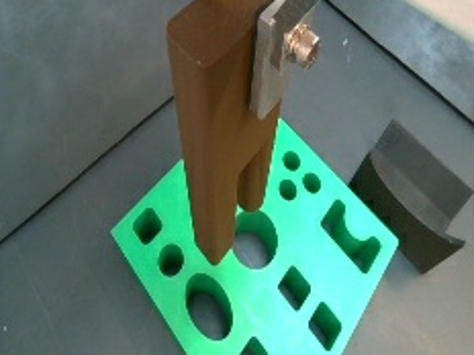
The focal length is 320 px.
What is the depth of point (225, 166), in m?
0.16
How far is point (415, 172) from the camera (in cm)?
44.5
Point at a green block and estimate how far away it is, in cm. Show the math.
Position in the image: (170, 241)
Edges: (180, 344), (345, 186)
Span in pixels = √((345 - 180)² + (344 - 186)²) = 228 px
Actual span ≈ 23.2 cm
Depth = focal length × actual span / span in pixels = 320 × 23.2 / 228 = 32.6 cm
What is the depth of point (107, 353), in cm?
34.1
